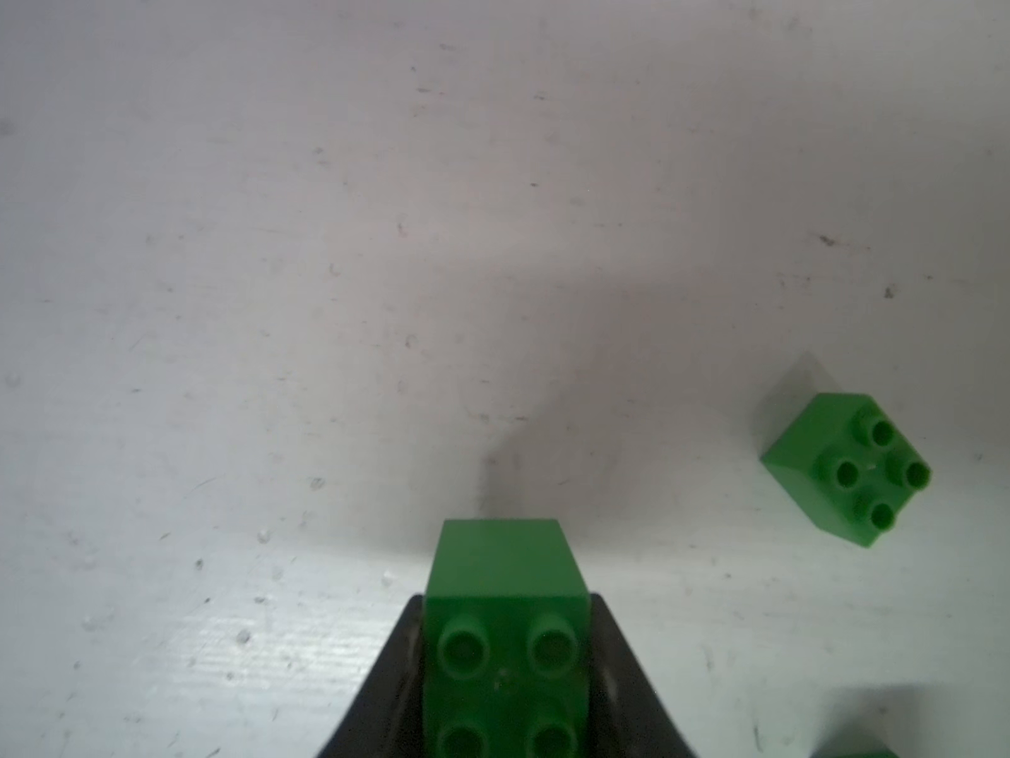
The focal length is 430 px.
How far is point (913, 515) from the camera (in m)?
0.152
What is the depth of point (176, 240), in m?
0.128
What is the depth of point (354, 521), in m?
0.133
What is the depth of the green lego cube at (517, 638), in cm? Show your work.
Actual span ~ 3.2 cm
Edges: (424, 638), (588, 638)
Apparent span = 588 - 424 = 164 px
Depth = focal length * actual span / apparent span = 430 * 3.2 / 164 = 8.4 cm
